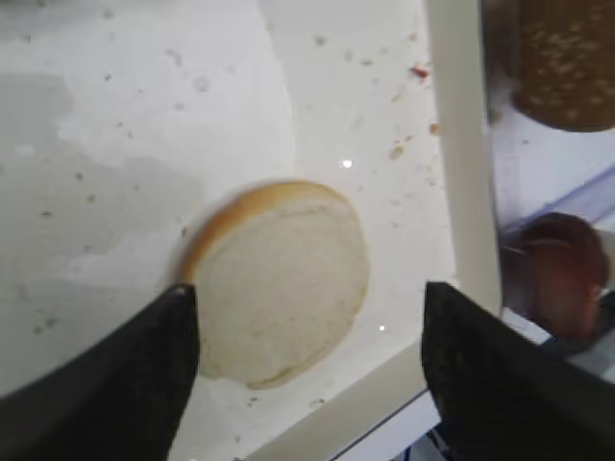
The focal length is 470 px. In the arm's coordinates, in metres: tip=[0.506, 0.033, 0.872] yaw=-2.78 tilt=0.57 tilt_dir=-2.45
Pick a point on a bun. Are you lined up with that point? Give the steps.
Bun: at (281, 280)
Spot straight below the gripper: (197, 241)
Gap right in the picture ~ 0.039 m
Gap up in the picture ~ -0.025 m
Picture right, in the arm's axes = (cos(yaw), sin(yaw)) = (cos(-2.78), sin(-2.78)) = (-0.935, -0.354)
Picture up, in the arm's axes = (-sin(yaw), cos(yaw)) = (0.354, -0.935)
Move = gap right * picture right + gap up * picture up = 0.039 * (-0.935, -0.354) + (-0.025) * (0.354, -0.935) = (-0.045, 0.010) m
New position = tip + move = (0.506, 0.033) + (-0.045, 0.010) = (0.461, 0.043) m
Distance to move = sqrt((-0.045)**2 + 0.010**2) = 0.046 m
Lined up (within 0.02 m)? 0.046 >= 0.02, so no
